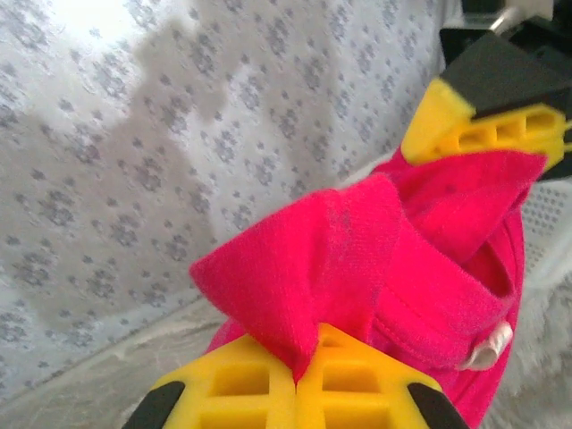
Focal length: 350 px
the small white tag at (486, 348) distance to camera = 0.10 m
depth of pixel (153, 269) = 0.53 m
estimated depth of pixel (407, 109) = 0.72 m
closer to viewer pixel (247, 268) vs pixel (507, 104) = Pixel (247, 268)
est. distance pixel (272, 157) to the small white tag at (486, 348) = 0.50 m
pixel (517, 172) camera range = 0.13 m
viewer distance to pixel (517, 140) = 0.15 m
